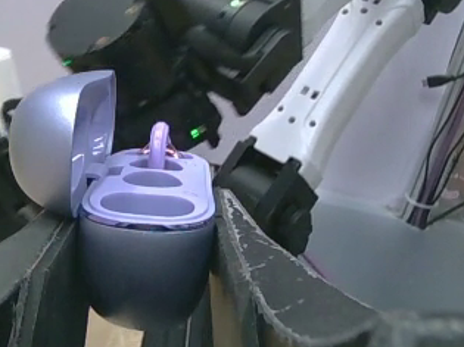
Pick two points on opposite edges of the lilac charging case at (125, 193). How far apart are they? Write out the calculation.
Real size ≈ 5.3 cm
Opposite edges: (57, 80), (194, 307)
Apparent size = √((194 - 57)² + (307 - 80)²) = 265 px
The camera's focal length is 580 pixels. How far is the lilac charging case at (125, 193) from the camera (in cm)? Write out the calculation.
Depth = focal length × real size / apparent size = 580 × 5.3 / 265 = 11.6 cm
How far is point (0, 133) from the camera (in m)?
0.341
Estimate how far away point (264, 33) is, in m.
0.353
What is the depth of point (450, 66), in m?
0.743
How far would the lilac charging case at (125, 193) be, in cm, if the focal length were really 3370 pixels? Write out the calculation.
Depth = focal length × real size / apparent size = 3370 × 5.3 / 265 = 67.4 cm
